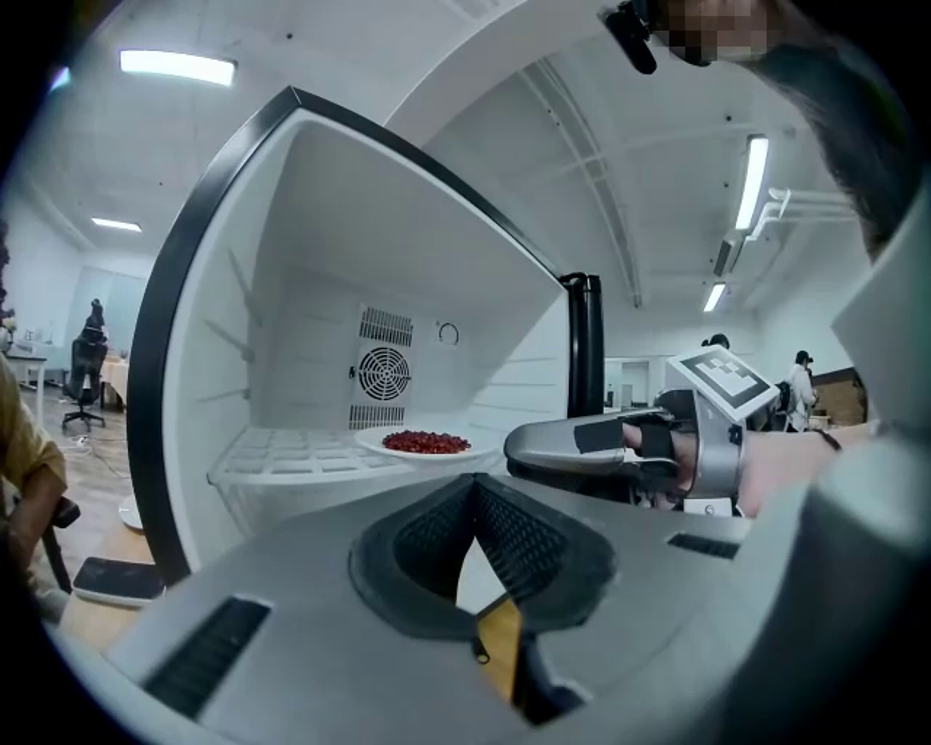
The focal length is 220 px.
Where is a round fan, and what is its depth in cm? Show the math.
Location: (383, 368)
Endpoints: (384, 348), (384, 400)
Apparent size = 400 - 348 = 52 px
Actual size ≈ 8.1 cm
Depth = focal length × actual size / apparent size = 220 × 8.1 / 52 = 34.3 cm
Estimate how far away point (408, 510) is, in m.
0.07
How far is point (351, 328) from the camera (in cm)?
29.0
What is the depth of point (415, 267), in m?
0.26
